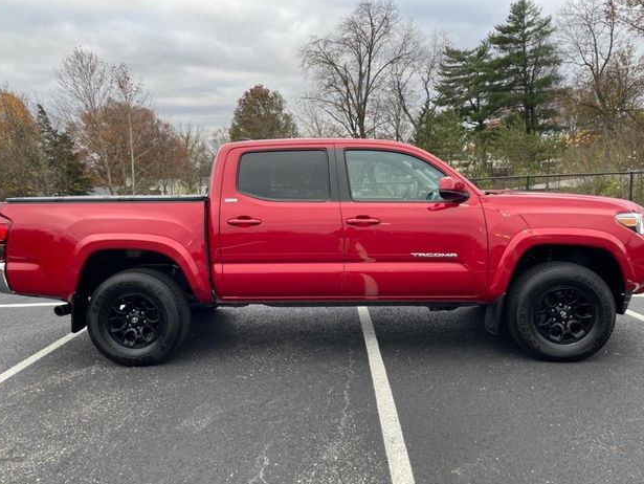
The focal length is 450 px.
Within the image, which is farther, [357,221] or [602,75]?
[602,75]

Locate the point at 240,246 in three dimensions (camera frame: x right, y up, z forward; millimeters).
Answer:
(-658, -38, 3611)

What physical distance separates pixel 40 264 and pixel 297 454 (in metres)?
2.63

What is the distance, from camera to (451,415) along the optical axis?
2911 millimetres

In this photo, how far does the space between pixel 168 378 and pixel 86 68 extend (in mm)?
24282

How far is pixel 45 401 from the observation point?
326cm

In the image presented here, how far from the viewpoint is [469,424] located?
2.80 metres

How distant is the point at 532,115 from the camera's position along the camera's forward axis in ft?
139

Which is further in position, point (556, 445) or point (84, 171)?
point (84, 171)

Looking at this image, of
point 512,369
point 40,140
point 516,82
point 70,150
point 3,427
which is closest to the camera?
point 3,427

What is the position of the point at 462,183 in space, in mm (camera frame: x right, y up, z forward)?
(1121, 464, 3563)

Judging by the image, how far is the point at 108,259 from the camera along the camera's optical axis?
3913mm

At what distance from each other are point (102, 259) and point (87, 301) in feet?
1.34

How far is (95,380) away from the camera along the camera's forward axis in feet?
11.7

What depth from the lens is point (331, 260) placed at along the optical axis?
364 centimetres

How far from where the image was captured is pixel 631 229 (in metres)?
3.55

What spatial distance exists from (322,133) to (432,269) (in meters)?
38.3

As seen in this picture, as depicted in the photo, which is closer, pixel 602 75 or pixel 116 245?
pixel 116 245

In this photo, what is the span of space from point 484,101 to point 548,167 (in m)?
24.5

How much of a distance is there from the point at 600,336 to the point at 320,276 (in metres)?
2.31

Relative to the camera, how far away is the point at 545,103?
135 ft

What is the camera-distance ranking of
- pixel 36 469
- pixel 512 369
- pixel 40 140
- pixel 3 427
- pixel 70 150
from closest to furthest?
pixel 36 469 < pixel 3 427 < pixel 512 369 < pixel 40 140 < pixel 70 150

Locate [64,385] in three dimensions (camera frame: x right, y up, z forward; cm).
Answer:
(-201, -112, 352)
